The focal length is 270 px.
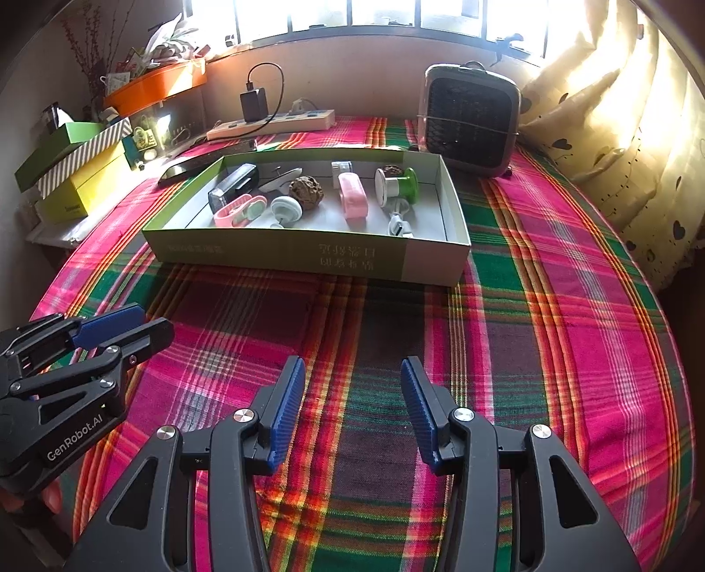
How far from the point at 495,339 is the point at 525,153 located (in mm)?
451

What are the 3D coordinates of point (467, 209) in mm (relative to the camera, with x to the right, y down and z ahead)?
(110, -82, 231)

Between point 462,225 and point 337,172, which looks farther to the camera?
point 337,172

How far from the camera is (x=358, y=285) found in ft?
0.564

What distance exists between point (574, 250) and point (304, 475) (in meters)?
0.286

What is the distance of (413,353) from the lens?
5.53 inches

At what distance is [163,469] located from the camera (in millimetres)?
47

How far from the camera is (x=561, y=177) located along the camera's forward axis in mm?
323

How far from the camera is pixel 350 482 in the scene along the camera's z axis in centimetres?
9.9

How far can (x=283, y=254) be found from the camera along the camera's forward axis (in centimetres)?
16.6

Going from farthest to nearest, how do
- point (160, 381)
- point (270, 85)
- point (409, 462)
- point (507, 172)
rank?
point (270, 85) > point (507, 172) > point (160, 381) > point (409, 462)

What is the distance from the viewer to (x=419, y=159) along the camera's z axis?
0.238 metres

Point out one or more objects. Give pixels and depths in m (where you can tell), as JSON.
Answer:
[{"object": "curtain", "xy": [617, 110]}, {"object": "space heater", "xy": [469, 119], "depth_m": 0.231}, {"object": "plaid tablecloth", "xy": [551, 308], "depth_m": 0.154}, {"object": "power strip", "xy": [273, 123], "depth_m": 0.405}]

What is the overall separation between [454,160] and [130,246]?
1.249 feet

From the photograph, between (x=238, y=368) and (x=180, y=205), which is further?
(x=180, y=205)

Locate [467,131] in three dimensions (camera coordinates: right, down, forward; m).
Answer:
(0.130, -0.182, 0.241)

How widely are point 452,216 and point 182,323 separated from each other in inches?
8.04

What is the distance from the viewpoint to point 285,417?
82mm
